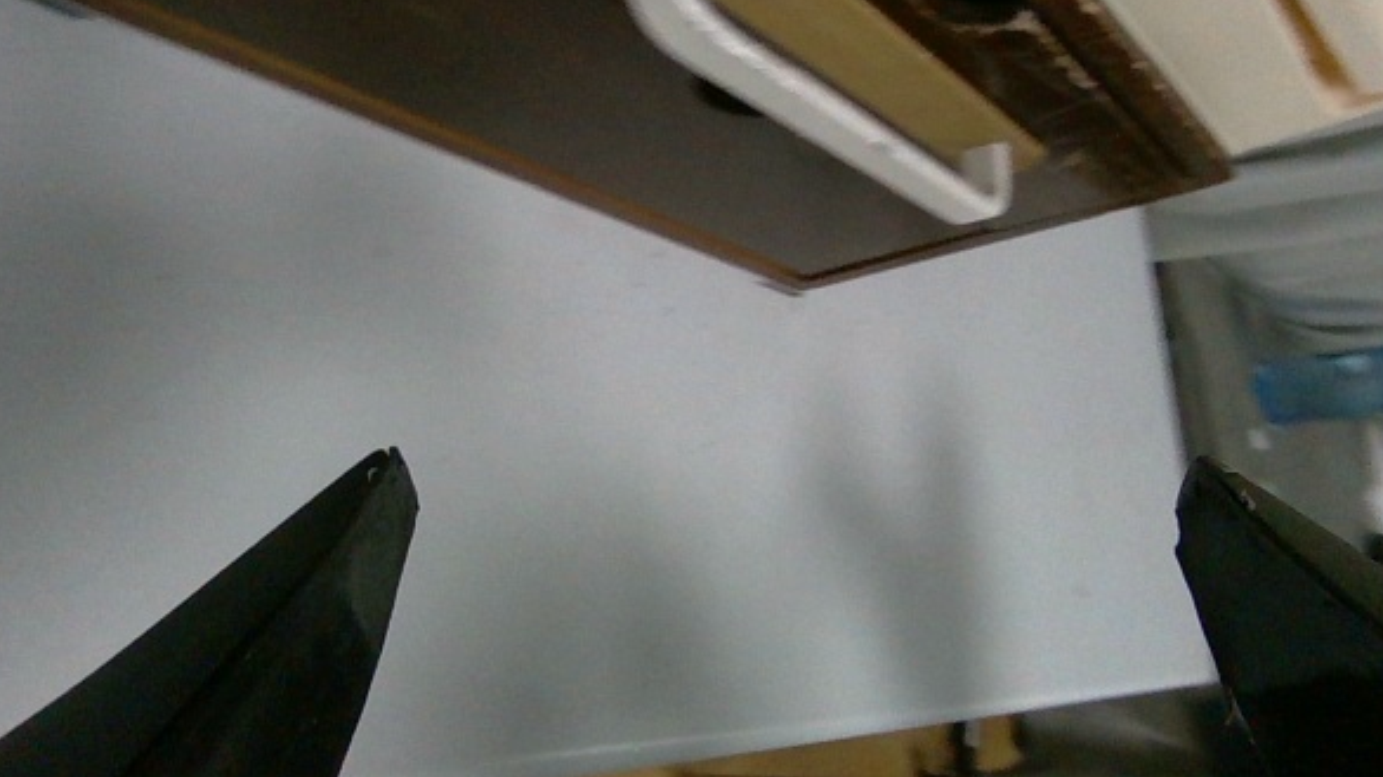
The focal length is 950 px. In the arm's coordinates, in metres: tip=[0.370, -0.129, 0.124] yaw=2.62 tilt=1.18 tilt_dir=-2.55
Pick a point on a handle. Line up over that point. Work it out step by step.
Handle: pixel (673, 12)
Going straight down, the gripper lands at: (76, 599)
Offset right in the picture ~ 0.035 m
Offset up in the picture ~ 0.114 m
Picture right, in the arm's axes = (cos(yaw), sin(yaw)) = (cos(2.62), sin(2.62)) = (-0.867, 0.498)
Picture up, in the arm's axes = (-sin(yaw), cos(yaw)) = (-0.498, -0.867)
Move = offset right * picture right + offset up * picture up = 0.035 * (-0.867, 0.498) + 0.114 * (-0.498, -0.867) = (-0.087, -0.081) m
Goal = tip + move = (0.370, -0.129) + (-0.087, -0.081) = (0.283, -0.210) m
Distance to move = sqrt((-0.087)**2 + (-0.081)**2) = 0.119 m
Lined up before moving (within 0.02 m)? 0.119 >= 0.02, so no
